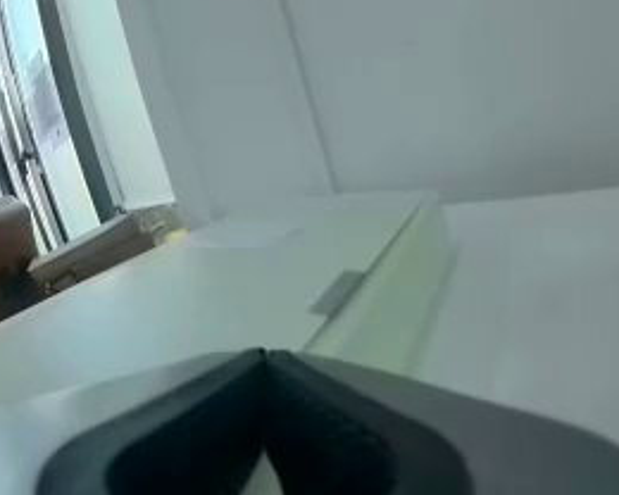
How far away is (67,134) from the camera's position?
151.3 centimetres

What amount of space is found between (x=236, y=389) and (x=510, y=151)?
44.2cm

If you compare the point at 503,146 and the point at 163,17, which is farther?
the point at 163,17

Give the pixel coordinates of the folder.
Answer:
(217, 301)

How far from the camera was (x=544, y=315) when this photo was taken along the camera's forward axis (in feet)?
0.661

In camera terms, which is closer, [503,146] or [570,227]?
[570,227]

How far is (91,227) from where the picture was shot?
1766mm

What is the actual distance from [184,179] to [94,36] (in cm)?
109.0

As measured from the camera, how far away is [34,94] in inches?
62.21

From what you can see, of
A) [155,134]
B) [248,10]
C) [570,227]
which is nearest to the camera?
[570,227]

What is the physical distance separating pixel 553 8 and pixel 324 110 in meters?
0.335

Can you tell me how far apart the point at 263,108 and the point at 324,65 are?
0.444 feet

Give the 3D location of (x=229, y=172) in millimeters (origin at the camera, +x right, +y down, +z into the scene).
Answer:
(-151, -140, 653)

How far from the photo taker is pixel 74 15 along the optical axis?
1181mm

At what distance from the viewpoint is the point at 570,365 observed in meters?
0.164

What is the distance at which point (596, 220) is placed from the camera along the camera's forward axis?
0.856 feet

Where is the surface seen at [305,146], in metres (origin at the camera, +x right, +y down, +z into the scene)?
(-0.004, -0.160, 0.551)

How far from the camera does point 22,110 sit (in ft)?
5.588
